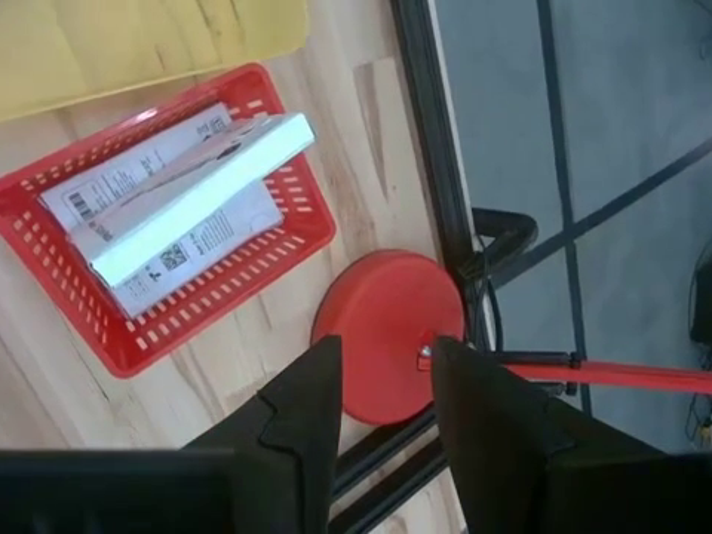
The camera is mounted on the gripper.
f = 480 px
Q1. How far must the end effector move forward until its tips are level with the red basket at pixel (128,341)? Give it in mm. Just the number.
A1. 143

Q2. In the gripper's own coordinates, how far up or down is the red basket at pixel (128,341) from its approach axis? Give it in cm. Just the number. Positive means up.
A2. -7.6

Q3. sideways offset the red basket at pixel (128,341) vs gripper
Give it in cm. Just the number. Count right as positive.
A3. -13.2

